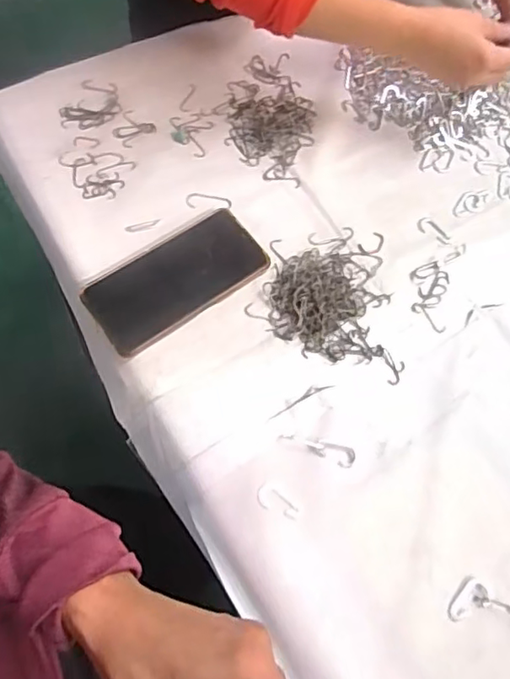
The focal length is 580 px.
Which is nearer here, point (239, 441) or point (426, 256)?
point (239, 441)

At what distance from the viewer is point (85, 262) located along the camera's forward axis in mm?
530

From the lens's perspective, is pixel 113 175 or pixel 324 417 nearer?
pixel 324 417

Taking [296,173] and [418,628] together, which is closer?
[418,628]

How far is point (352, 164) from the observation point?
24.36 inches

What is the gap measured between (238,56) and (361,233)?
26.7 cm

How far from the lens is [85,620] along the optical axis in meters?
0.292

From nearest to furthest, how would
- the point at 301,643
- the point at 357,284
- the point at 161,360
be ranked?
1. the point at 301,643
2. the point at 161,360
3. the point at 357,284

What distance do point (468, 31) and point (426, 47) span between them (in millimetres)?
39

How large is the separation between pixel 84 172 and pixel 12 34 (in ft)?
4.340

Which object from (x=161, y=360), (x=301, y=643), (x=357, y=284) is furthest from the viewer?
(x=357, y=284)

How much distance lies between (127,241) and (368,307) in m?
0.239

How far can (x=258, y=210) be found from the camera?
57.8 centimetres

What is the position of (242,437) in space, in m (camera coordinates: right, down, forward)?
(-0.012, 0.080, 0.493)

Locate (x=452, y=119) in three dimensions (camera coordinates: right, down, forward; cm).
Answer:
(22.4, -25.2, 65.1)

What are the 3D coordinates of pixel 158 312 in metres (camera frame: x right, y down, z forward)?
(-0.086, -0.024, 0.510)

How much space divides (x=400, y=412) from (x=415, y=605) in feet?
0.476

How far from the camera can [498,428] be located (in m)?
0.528

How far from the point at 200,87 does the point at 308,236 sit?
223 millimetres

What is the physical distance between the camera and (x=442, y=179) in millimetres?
630

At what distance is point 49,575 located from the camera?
0.299m

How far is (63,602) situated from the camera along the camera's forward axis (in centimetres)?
29.7

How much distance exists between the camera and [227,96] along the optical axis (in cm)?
62.5
